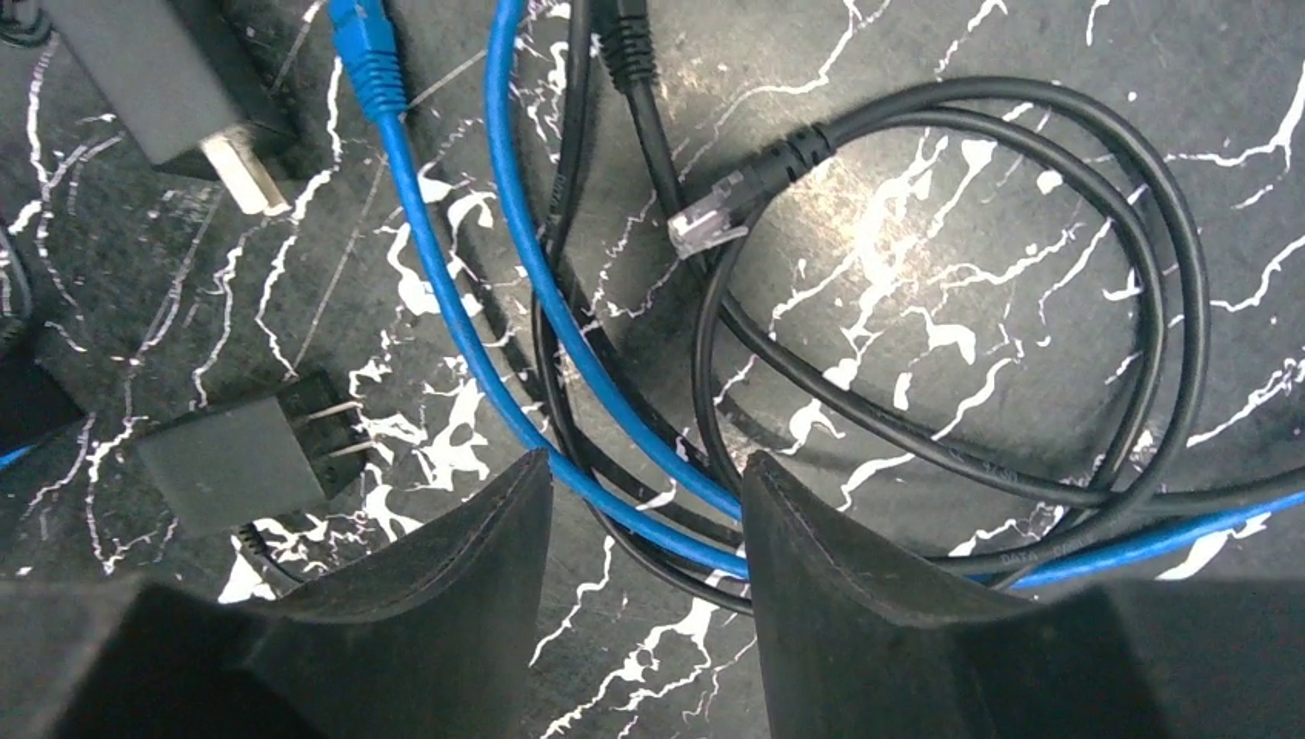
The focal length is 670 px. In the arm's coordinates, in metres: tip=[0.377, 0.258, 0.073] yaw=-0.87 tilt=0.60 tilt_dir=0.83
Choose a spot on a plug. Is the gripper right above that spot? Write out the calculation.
Plug: pixel (156, 46)
Spot straight below the gripper: (639, 386)
Offset right in the image ≈ -0.105 m
Offset up in the image ≈ 0.088 m
Image right, in the arm's axes = (cos(yaw), sin(yaw)) = (cos(-0.87), sin(-0.87)) = (0.645, -0.764)
Image up, in the arm's axes = (-sin(yaw), cos(yaw)) = (0.764, 0.645)
Move = offset right × image right + offset up × image up = -0.105 × (0.645, -0.764) + 0.088 × (0.764, 0.645) = (0.000, 0.137) m
Goal = tip + move = (0.377, 0.258) + (0.000, 0.137) = (0.377, 0.395) m
Distance to move = √(0.000² + 0.137²) = 0.137 m
Lined up (within 0.02 m)? 0.137 ≥ 0.02, so no
